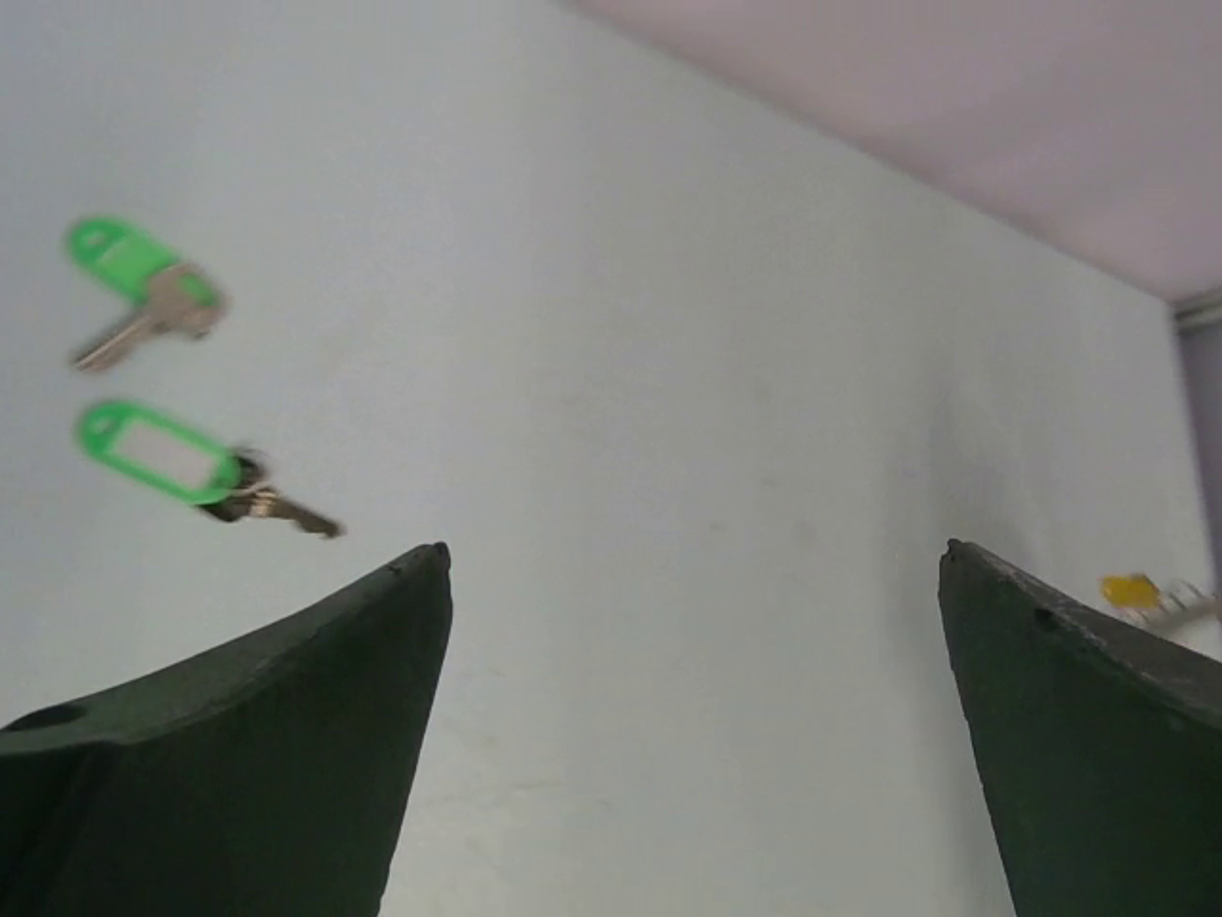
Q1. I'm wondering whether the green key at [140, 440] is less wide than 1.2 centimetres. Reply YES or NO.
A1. NO

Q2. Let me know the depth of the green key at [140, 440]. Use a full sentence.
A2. From where the picture was taken, the green key at [140, 440] is about 28.0 centimetres away.

